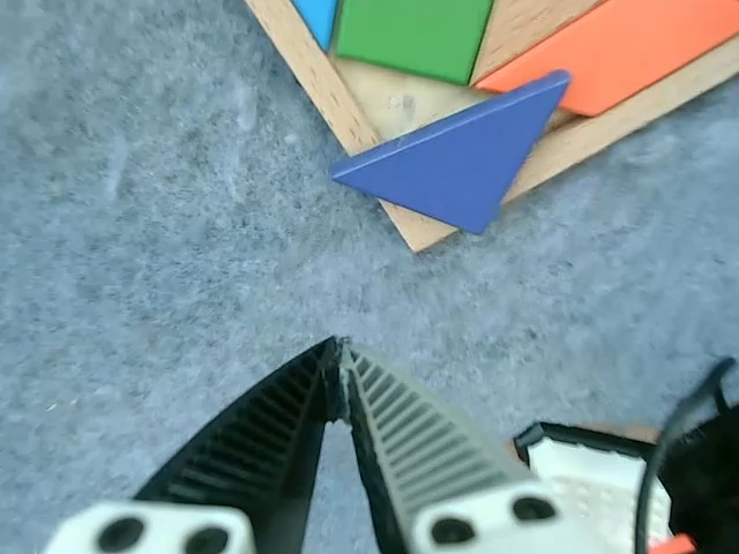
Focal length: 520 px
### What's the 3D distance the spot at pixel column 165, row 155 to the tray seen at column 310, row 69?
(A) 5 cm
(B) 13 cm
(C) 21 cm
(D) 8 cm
(A) 5 cm

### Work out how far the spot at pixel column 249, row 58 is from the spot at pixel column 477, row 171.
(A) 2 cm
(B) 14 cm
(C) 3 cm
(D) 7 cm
(D) 7 cm

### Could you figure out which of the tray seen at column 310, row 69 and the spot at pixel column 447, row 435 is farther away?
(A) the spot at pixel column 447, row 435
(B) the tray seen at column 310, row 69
(B) the tray seen at column 310, row 69

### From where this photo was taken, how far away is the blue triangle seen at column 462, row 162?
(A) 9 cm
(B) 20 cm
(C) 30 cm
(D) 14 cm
(D) 14 cm

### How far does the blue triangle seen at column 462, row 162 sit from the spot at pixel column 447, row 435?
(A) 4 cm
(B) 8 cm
(B) 8 cm

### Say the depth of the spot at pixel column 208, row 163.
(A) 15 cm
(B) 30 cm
(A) 15 cm

